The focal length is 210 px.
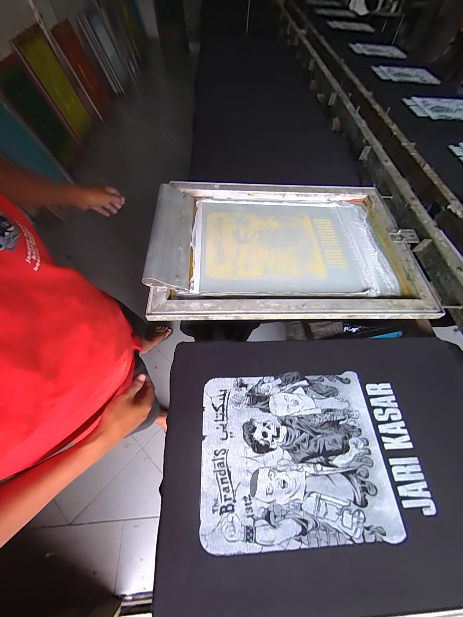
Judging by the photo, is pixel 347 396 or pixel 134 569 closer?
pixel 347 396

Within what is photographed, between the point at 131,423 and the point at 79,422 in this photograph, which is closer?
the point at 79,422

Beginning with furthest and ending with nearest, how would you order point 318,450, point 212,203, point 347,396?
point 212,203 > point 347,396 > point 318,450

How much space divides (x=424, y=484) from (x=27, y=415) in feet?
1.875

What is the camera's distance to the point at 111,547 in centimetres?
93.5

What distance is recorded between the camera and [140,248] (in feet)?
7.366

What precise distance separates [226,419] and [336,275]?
434mm

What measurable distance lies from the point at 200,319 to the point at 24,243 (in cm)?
30.6

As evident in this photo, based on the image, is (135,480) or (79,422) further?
(135,480)

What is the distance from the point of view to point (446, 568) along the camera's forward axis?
0.325 meters

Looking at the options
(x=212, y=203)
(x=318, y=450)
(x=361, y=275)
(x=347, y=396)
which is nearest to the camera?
(x=318, y=450)

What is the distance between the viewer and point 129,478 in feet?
3.489

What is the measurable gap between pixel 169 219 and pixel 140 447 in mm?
1150

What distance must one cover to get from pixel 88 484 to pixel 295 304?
1278mm

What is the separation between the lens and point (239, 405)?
40.6 cm

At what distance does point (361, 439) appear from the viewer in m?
0.383

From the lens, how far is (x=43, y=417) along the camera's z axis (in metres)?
0.224

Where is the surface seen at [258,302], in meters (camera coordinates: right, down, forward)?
(0.061, -0.013, 0.483)

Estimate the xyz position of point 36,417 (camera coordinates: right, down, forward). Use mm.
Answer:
(-192, 108, 213)

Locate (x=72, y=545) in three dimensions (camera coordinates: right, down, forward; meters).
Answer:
(-0.692, 1.031, 0.928)

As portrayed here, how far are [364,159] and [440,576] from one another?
3.668 ft

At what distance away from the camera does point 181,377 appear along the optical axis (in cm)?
44.6

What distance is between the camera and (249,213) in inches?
26.21
